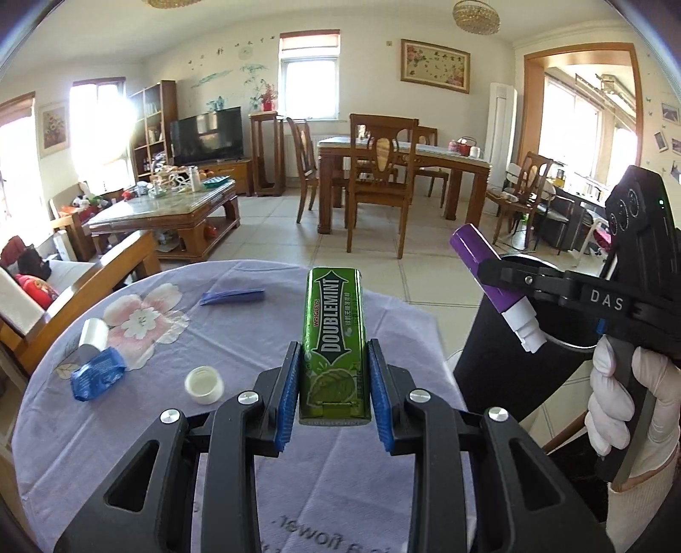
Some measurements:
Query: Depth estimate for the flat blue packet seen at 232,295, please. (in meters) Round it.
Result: 0.33
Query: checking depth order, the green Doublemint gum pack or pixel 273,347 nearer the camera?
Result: green Doublemint gum pack
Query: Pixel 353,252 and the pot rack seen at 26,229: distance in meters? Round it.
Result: Pot rack not found
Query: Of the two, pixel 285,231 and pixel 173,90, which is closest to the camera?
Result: pixel 285,231
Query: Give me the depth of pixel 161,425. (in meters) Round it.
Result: 0.05
